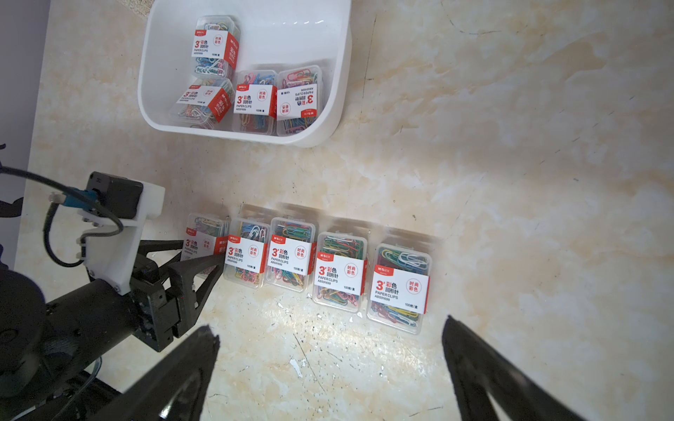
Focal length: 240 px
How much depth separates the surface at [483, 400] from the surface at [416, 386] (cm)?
15.6 centimeters.
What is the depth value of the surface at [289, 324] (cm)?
28.0 centimeters.
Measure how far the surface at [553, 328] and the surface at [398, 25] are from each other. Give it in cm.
30.8 centimeters.
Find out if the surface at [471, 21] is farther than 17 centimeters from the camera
Yep.
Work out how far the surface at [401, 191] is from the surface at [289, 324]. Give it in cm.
19.4 centimeters.
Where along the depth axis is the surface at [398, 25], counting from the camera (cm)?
25.5 centimeters.
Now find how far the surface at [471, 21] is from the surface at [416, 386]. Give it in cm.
34.3 centimeters.
